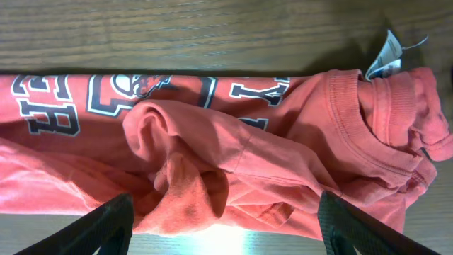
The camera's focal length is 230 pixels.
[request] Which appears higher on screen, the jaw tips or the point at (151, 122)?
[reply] the point at (151, 122)
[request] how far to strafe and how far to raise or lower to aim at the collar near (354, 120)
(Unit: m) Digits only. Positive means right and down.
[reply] [0.094, -0.006]
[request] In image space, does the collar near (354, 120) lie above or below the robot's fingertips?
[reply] above
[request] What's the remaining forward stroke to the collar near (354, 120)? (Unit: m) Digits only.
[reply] 0.082
